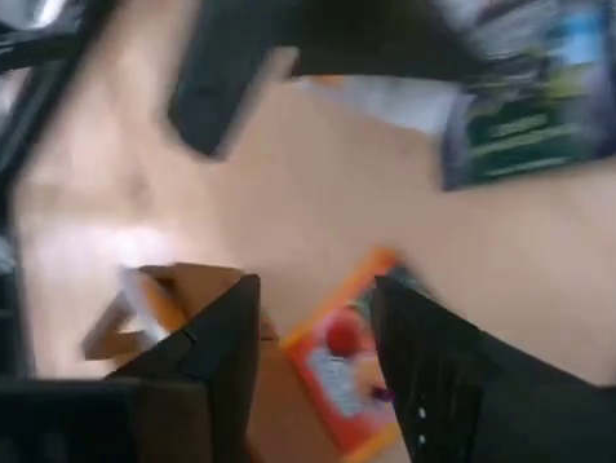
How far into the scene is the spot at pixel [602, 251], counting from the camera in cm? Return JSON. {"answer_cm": 14.5}
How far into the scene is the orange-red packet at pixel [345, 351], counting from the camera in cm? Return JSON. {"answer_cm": 19.1}
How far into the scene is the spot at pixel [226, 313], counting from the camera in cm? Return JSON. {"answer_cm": 7.9}
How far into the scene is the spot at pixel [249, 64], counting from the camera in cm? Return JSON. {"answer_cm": 9.9}
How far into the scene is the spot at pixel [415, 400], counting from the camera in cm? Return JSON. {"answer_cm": 8.1}
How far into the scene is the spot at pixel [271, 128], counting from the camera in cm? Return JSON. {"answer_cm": 24.5}
